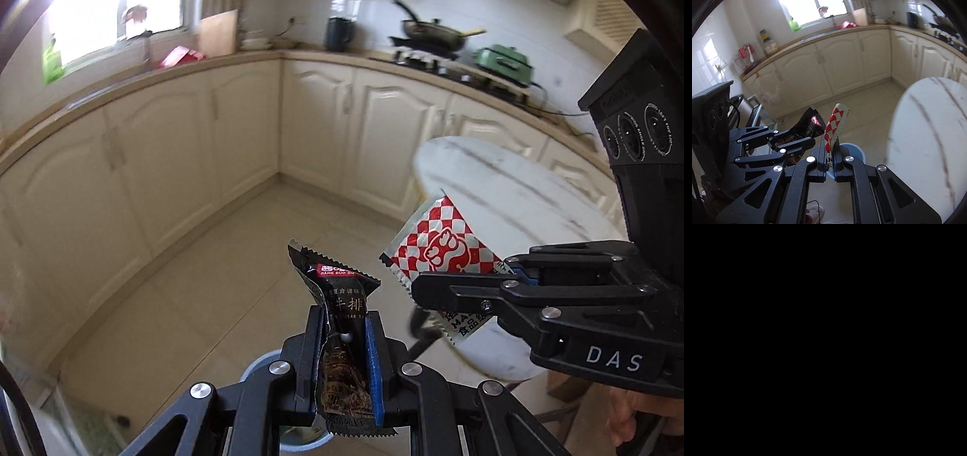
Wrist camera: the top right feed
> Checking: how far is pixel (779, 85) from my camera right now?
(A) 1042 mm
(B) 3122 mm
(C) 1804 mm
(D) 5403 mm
(A) 1042 mm
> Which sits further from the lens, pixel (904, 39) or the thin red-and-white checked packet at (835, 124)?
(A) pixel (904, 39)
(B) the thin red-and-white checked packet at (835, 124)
(A) pixel (904, 39)
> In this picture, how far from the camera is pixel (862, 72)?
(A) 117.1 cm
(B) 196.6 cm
(A) 117.1 cm
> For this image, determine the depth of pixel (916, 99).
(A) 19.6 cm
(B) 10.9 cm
(A) 19.6 cm
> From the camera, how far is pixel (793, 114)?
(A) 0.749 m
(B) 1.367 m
(B) 1.367 m
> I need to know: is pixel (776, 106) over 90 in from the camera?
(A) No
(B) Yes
(A) No
